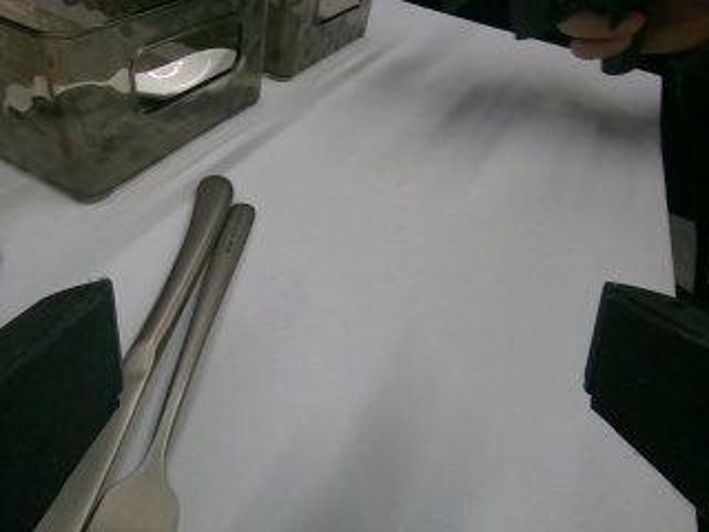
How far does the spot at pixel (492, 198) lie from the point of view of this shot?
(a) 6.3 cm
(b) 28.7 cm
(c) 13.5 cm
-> b
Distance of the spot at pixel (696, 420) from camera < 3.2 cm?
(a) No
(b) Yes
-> a
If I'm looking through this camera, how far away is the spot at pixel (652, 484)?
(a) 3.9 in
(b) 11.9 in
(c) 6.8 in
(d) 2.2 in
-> c
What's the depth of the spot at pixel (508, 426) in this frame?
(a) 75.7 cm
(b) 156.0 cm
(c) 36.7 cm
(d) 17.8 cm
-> d
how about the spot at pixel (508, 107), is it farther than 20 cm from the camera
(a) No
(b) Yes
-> b
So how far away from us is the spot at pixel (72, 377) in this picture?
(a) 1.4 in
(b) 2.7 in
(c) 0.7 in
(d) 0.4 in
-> b
